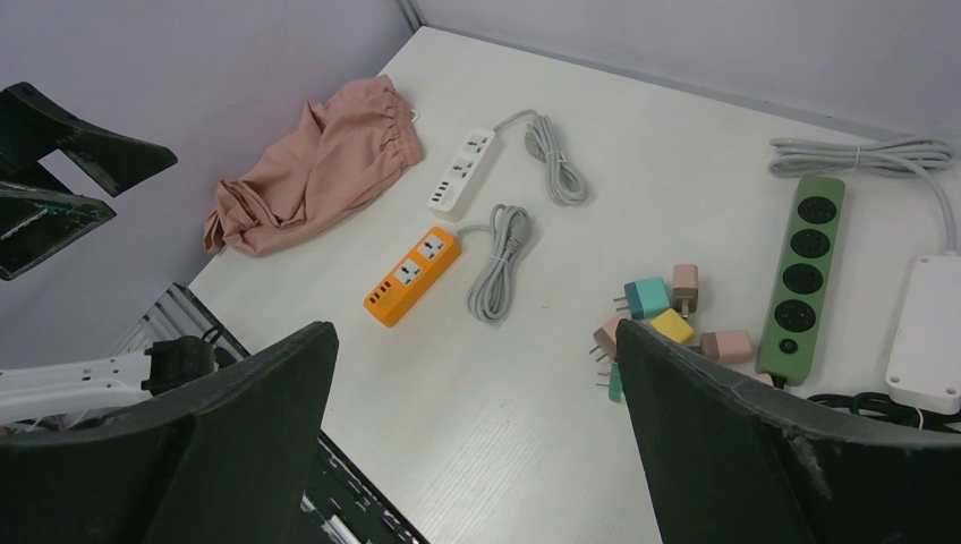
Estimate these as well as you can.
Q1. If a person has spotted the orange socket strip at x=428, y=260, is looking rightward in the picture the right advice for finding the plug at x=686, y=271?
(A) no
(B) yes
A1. (B)

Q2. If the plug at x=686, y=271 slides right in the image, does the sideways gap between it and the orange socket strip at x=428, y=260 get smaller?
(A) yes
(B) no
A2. (B)

